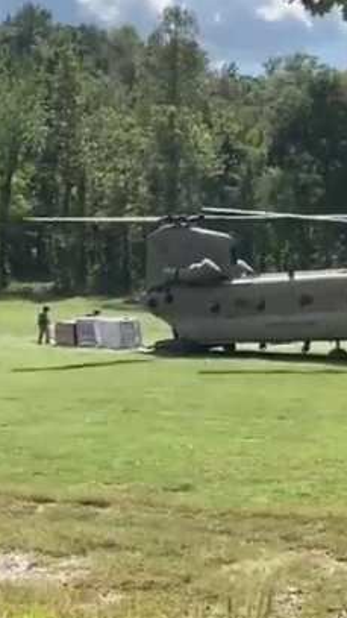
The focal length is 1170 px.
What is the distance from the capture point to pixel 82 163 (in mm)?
71953

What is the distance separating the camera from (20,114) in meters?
73.8

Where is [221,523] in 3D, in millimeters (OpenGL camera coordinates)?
(375, -1654, -9062)

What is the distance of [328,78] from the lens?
70.9 m

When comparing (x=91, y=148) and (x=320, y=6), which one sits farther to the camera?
(x=91, y=148)

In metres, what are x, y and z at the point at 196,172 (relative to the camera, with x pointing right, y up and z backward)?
(1.29, 7.77, -66.87)

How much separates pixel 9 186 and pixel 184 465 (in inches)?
2486

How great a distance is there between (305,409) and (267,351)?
12.9 m

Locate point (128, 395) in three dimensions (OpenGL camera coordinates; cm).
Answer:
(-75, -142, -1918)

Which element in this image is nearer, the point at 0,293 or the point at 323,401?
the point at 323,401

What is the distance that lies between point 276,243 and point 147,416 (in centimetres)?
5281

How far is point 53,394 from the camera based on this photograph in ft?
63.3

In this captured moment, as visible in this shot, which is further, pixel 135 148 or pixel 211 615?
pixel 135 148

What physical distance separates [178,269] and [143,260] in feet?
142

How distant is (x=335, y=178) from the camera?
68.8m

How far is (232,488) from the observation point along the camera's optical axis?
34.7 ft

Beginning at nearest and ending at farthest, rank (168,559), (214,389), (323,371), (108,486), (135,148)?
(168,559) → (108,486) → (214,389) → (323,371) → (135,148)

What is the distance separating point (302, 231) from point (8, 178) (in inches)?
752

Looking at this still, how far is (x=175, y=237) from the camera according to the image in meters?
29.4

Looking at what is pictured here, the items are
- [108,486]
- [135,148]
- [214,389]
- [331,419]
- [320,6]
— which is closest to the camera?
[320,6]

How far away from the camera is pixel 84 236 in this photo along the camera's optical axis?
2873 inches

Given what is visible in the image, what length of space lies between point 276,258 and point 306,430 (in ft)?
177

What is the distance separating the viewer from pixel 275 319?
28.1 m
